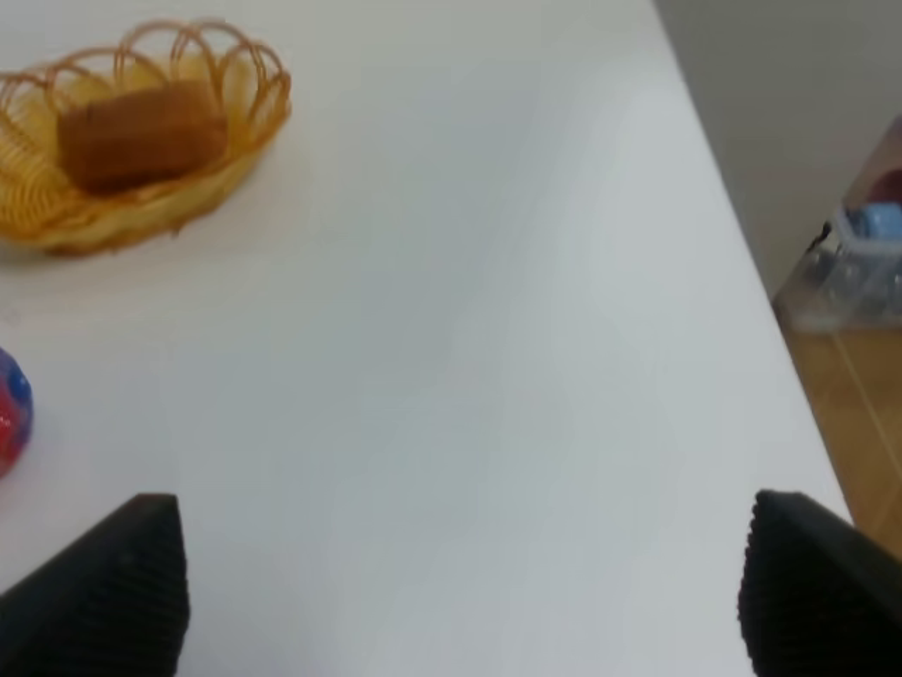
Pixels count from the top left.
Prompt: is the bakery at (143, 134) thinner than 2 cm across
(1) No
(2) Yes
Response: 1

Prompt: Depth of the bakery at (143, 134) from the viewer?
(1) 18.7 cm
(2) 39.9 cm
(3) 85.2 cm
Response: 2

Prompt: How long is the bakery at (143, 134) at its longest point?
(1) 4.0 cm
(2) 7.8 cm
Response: 2

